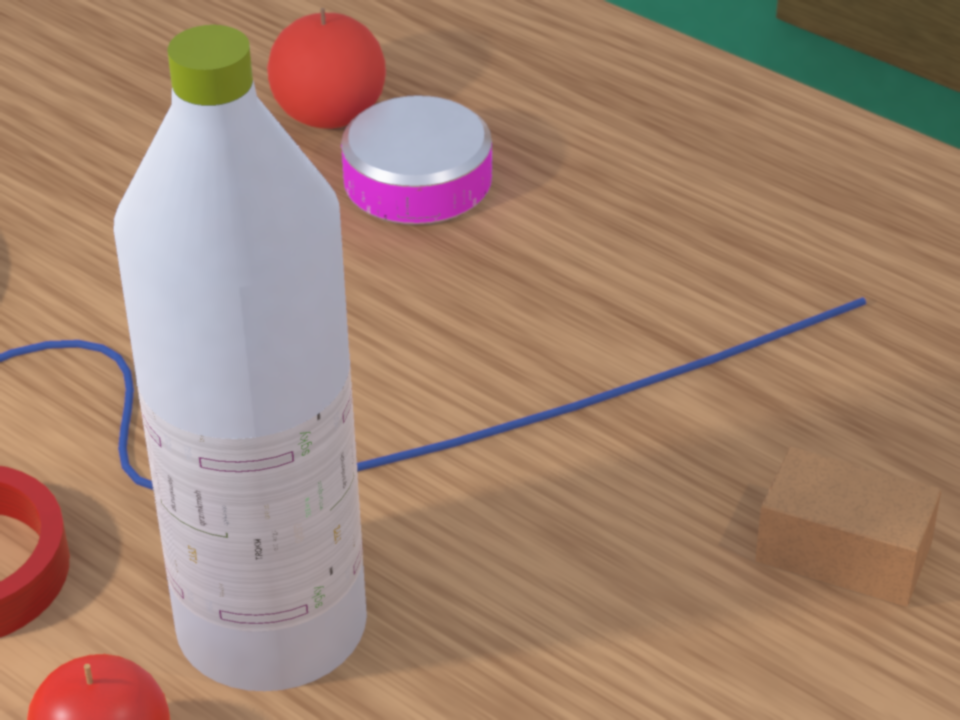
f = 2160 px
(1) How much jaw opening does the bottle require? [inches] Tell me briefly.
Solution: Maybe 3.4 inches.
(2) What's the can's width? [inches] Tell me briefly.
Solution: 3.3 inches or so.
(3) Estimate the distance from the camera to the bottle. [inches] Answer in a sentence.
Solution: That's 33.2 inches.
